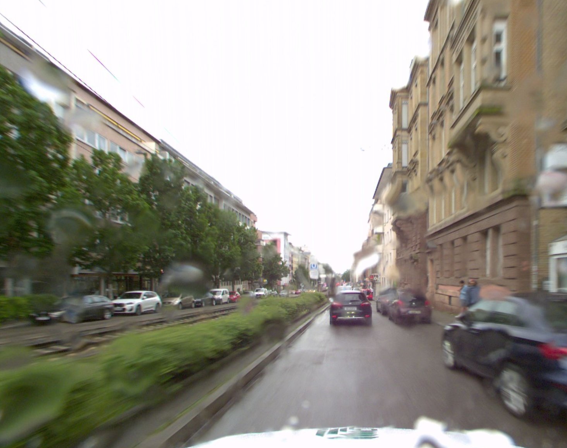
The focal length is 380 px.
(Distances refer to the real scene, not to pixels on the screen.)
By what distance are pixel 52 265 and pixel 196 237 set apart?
657 inches

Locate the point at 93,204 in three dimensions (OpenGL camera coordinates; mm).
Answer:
(-12034, 967, -27261)

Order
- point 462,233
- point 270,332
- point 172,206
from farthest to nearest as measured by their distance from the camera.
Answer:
point 172,206 → point 462,233 → point 270,332

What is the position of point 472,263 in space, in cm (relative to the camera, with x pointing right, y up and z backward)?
(851, -169, -1571)

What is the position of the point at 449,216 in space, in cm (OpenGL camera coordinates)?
(920, 44, -1990)

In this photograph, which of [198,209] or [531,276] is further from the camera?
[198,209]

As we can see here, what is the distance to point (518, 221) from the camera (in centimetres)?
1173

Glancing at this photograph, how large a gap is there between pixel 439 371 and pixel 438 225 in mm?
17136

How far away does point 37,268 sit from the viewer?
28.4 meters

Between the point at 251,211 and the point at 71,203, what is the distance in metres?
60.3

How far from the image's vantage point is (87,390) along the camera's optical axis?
331 cm

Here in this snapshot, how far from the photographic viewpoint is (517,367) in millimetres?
3706

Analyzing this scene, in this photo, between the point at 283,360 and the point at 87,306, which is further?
the point at 87,306

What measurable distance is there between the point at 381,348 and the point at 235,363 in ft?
13.3

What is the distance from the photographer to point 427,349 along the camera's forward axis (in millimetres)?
8641

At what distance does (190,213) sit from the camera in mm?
42054

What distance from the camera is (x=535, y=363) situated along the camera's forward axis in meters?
3.44

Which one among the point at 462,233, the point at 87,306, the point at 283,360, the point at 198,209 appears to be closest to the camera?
the point at 283,360

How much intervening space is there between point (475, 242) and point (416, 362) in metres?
10.5

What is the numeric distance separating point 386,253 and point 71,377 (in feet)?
168

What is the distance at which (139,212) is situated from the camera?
2946cm

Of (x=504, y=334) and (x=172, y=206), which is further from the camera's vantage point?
(x=172, y=206)

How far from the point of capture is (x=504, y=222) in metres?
12.6
